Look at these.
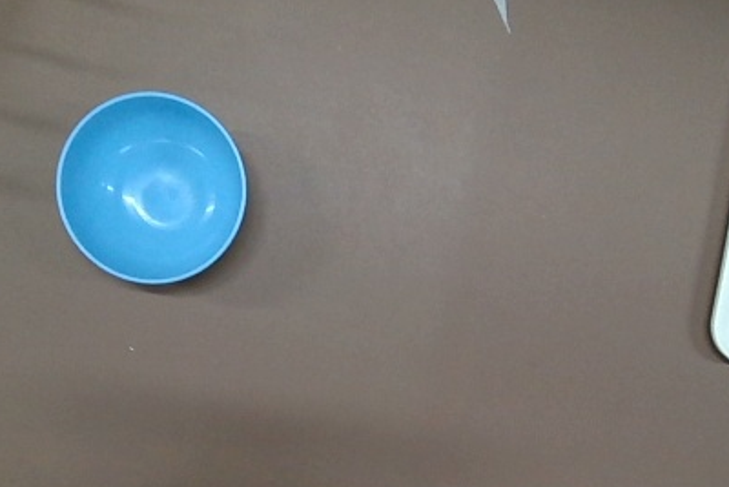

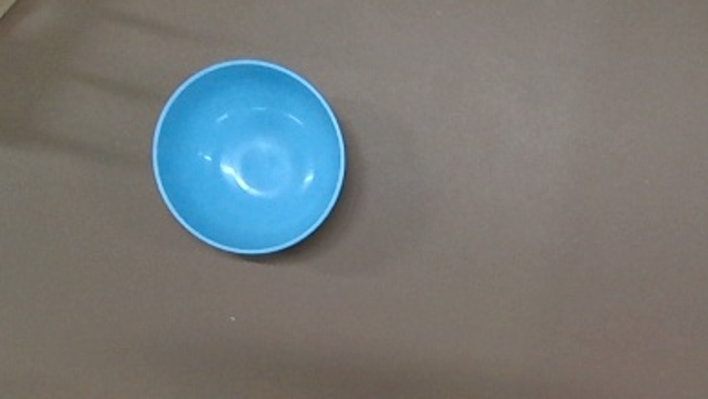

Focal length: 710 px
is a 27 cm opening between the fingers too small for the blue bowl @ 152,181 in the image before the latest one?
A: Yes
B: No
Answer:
B
